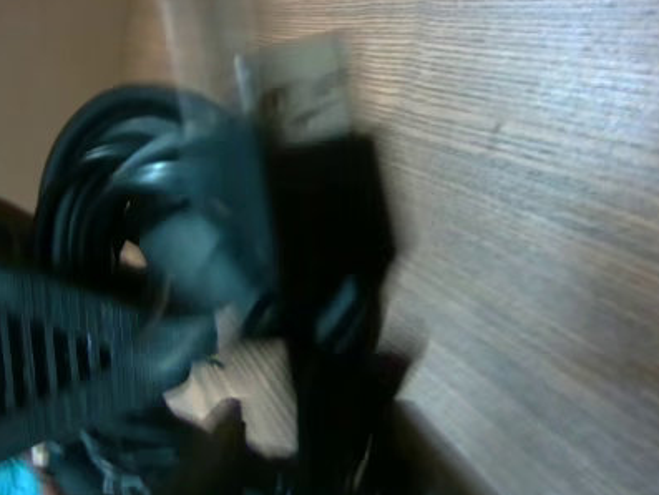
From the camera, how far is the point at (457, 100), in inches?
8.7in.
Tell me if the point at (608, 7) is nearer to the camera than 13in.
Yes.
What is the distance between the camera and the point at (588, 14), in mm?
175mm.
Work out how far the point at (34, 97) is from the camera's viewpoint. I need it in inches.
29.0in.
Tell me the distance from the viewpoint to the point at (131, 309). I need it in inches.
4.2in.
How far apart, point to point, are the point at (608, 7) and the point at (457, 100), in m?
0.066m.
